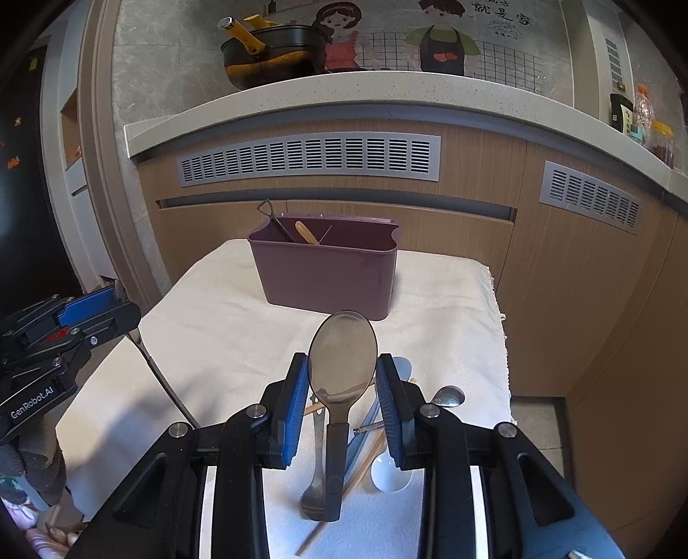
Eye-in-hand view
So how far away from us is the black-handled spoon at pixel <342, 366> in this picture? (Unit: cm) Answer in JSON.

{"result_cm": 12.8}

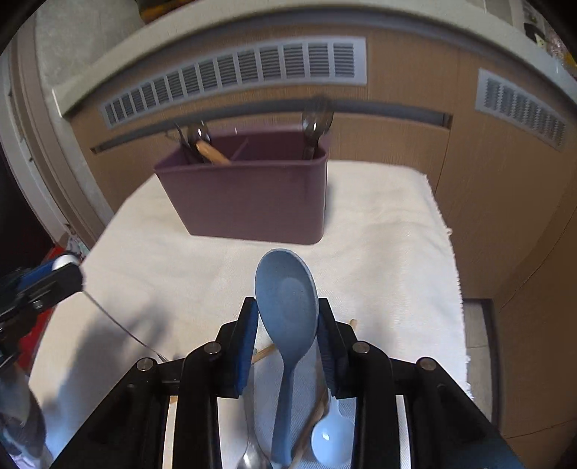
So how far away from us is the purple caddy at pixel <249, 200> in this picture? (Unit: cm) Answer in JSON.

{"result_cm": 21.7}

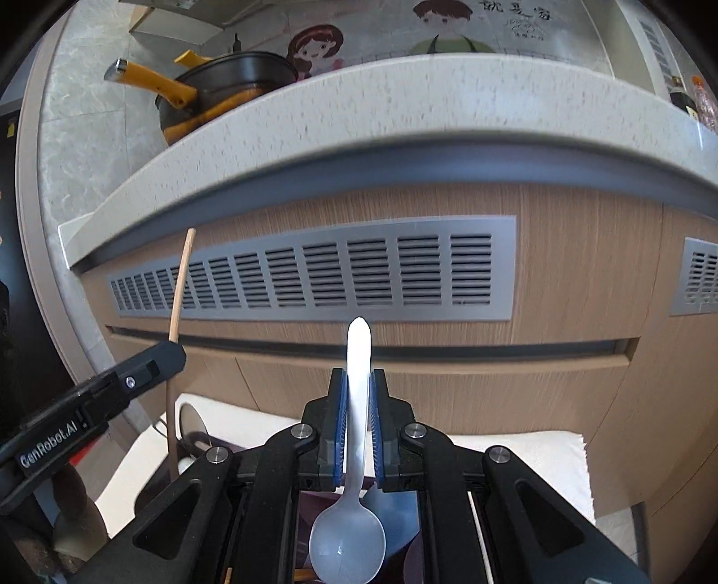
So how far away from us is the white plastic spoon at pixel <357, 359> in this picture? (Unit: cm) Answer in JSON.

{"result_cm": 12.6}

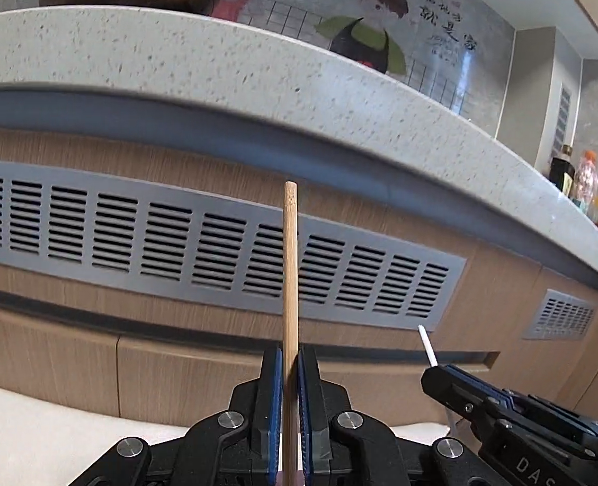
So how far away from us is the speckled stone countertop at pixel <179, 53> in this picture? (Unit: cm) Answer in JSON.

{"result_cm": 15.0}

